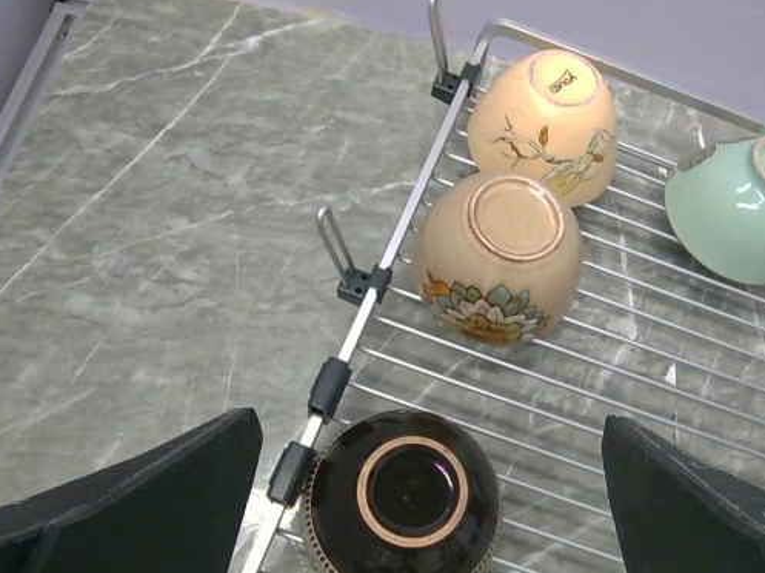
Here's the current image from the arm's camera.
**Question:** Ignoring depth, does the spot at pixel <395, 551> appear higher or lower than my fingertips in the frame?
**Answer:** lower

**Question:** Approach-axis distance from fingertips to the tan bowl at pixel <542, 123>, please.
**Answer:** about 11.2 inches

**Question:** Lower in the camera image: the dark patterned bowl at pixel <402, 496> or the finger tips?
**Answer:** the dark patterned bowl at pixel <402, 496>

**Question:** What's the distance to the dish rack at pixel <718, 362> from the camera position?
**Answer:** about 18.3 inches

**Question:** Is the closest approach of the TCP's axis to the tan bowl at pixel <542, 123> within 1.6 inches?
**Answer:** no

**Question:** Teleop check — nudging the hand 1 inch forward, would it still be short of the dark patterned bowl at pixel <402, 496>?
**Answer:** yes

